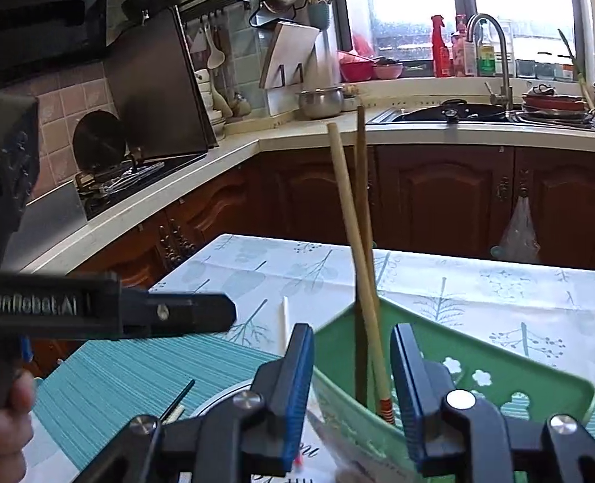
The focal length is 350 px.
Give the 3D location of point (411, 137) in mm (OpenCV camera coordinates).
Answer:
(275, -259, 802)

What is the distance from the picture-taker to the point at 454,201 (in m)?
0.83

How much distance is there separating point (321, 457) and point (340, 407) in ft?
0.47

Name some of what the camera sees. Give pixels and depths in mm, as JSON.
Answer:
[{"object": "green basket", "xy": [538, 391], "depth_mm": 117}]

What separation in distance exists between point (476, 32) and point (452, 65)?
0.572 feet

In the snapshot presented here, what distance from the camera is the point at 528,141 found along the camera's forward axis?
0.68 meters

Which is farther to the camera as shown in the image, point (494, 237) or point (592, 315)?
point (494, 237)

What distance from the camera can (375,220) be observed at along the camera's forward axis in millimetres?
948

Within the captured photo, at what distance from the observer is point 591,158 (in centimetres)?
61.1

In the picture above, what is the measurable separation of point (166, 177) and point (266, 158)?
1.095ft

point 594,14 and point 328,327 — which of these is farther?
point 594,14

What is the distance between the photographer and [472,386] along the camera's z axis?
0.15 m

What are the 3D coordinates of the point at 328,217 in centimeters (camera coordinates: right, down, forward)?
(9.0, -7.0, 100.8)

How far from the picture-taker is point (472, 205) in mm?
814

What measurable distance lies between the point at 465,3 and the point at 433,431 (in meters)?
1.58

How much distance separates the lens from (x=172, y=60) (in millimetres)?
832

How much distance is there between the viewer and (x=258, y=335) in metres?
0.39

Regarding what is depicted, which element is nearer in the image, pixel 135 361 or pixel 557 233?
pixel 135 361
